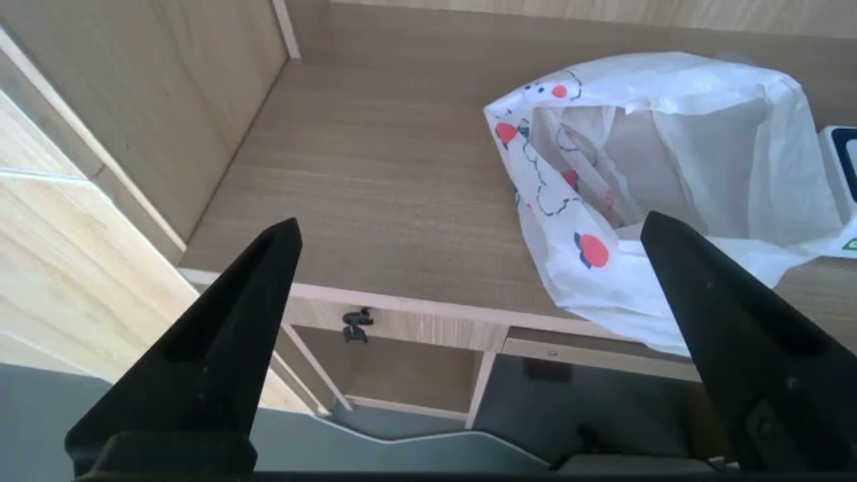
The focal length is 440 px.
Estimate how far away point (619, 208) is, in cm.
42.9
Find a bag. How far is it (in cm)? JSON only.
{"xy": [670, 174], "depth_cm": 46.6}
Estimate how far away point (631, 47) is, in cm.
60.6
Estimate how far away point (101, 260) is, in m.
0.423
